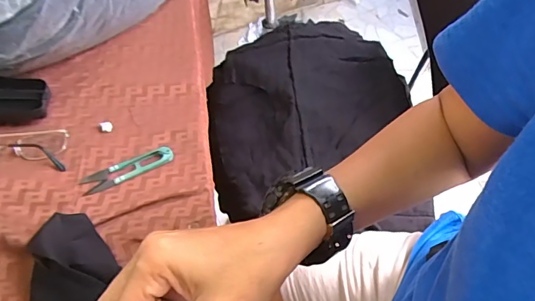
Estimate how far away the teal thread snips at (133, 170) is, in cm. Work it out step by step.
Opposite edges: (82, 184), (171, 149)
True size ≈ 10.7 cm
Size in pixels = √((171 - 82)² + (184 - 149)²) = 96 px
Focal length ≈ 420 px
Depth = focal length × true size / size in pixels = 420 × 10.7 / 96 = 46.8 cm
